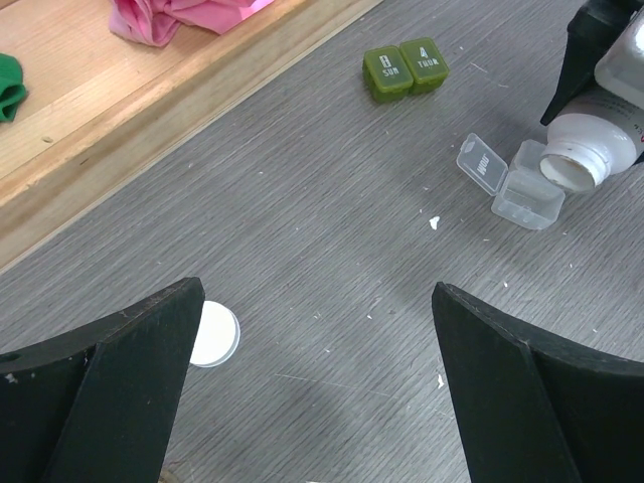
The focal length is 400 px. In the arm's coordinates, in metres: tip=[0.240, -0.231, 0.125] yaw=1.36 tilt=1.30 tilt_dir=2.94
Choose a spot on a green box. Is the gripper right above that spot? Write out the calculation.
Green box: at (387, 75)
Where the gripper would land: (318, 340)
Offset right in the picture ≈ 0.049 m
Offset up in the picture ≈ 0.191 m
Picture right, in the arm's axes = (cos(yaw), sin(yaw)) = (cos(1.36), sin(1.36)) = (0.209, 0.978)
Picture up, in the arm's axes = (-sin(yaw), cos(yaw)) = (-0.978, 0.209)
Move = offset right × picture right + offset up × picture up = 0.049 × (0.209, 0.978) + 0.191 × (-0.978, 0.209) = (-0.177, 0.088) m
Goal = tip + move = (0.240, -0.231) + (-0.177, 0.088) = (0.063, -0.143) m
Length of the move = √((-0.177)² + 0.088²) = 0.198 m
Lined up (within 0.02 m)? 0.198 ≥ 0.02, so no
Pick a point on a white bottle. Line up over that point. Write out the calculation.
White bottle: at (596, 136)
Where the gripper would land: (318, 340)
Offset right in the picture ≈ 0.153 m
Offset up in the picture ≈ 0.098 m
Picture right, in the arm's axes = (cos(yaw), sin(yaw)) = (cos(1.36), sin(1.36)) = (0.209, 0.978)
Picture up, in the arm's axes = (-sin(yaw), cos(yaw)) = (-0.978, 0.209)
Move = offset right × picture right + offset up × picture up = 0.153 × (0.209, 0.978) + 0.098 × (-0.978, 0.209) = (-0.064, 0.170) m
Goal = tip + move = (0.240, -0.231) + (-0.064, 0.170) = (0.176, -0.061) m
Length of the move = √((-0.064)² + 0.170²) = 0.182 m
Lined up before moving (within 0.02 m)? 0.182 ≥ 0.02, so no
